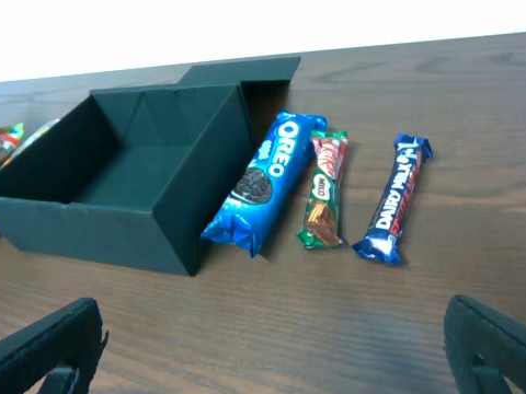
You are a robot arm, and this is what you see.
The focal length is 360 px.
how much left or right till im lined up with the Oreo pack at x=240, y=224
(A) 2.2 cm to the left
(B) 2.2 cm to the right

(A) 2.2 cm to the left

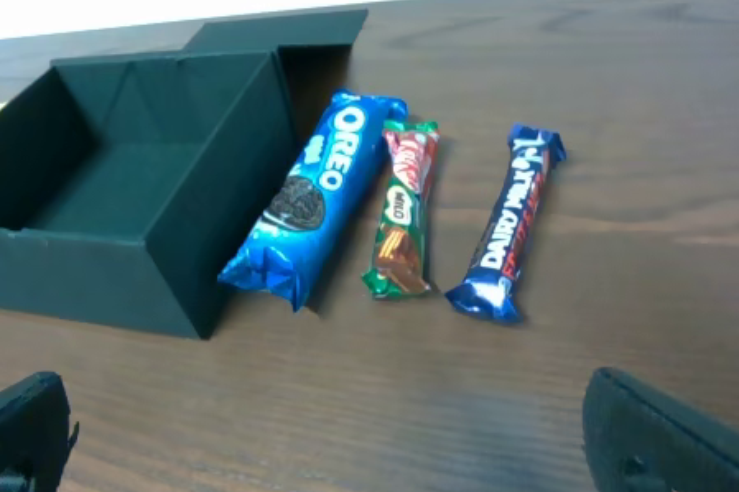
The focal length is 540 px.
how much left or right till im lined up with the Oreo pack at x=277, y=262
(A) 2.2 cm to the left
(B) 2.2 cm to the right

(A) 2.2 cm to the left

